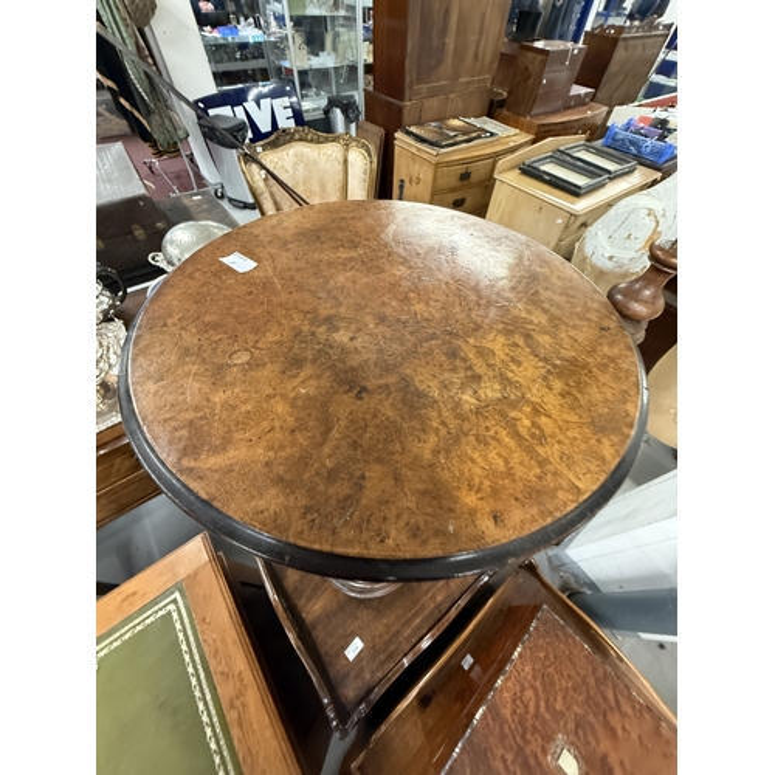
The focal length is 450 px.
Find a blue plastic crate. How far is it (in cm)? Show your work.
Position in the image: (637, 143)
Edge pixels: (606, 132), (673, 155)
Apparent size = √((673 - 606)² + (155 - 132)²) = 71 px
Physical size ≈ 35.4 cm
Depth = focal length · physical size / apparent size = 450 · 35.4 / 71 = 224.4 cm
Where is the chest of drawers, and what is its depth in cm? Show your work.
Position in the image: (554, 202)
Edge pixels: (490, 202), (661, 175)
Apparent size = √((661 - 490)² + (202 - 175)²) = 173 px
Physical size ≈ 77.6 cm
Depth = focal length · physical size / apparent size = 450 · 77.6 / 173 = 201.8 cm
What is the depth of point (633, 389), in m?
0.824
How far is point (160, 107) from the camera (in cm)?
266.3
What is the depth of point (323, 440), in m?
0.742
